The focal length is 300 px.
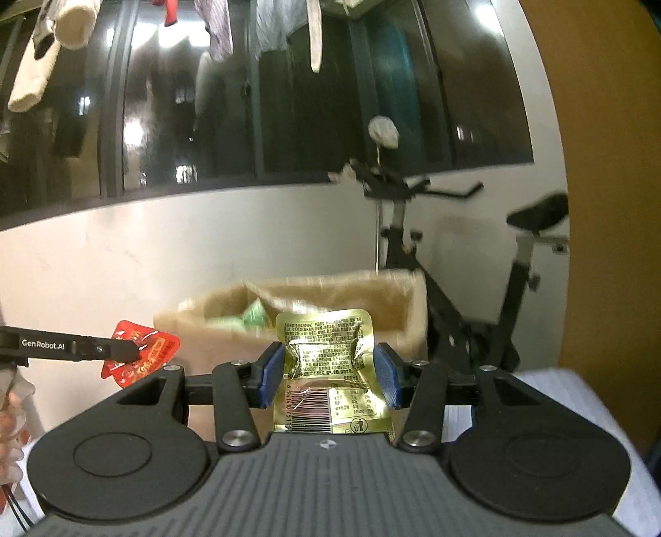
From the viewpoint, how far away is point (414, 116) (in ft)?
6.446

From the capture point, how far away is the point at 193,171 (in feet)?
4.585

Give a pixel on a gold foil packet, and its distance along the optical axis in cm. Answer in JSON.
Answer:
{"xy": [329, 359], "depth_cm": 13.9}

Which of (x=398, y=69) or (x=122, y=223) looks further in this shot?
(x=398, y=69)

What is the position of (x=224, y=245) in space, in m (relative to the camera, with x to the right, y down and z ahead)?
(-0.454, -0.126, 1.299)

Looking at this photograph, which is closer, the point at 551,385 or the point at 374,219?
the point at 551,385

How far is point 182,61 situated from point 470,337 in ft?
6.327

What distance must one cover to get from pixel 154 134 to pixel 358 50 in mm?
1785

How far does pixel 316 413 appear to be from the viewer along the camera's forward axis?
0.404ft

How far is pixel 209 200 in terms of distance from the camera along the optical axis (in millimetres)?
1252

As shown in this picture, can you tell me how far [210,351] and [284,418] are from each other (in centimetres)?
19.5

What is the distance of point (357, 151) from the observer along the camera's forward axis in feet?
6.597

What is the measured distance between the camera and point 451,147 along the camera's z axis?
1730 mm

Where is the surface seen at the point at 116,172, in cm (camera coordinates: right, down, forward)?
(-99.4, -48.1, 114.6)

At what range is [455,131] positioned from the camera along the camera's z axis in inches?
65.58

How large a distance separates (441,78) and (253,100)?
3.995ft

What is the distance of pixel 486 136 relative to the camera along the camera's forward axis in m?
1.429

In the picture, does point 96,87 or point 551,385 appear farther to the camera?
point 96,87
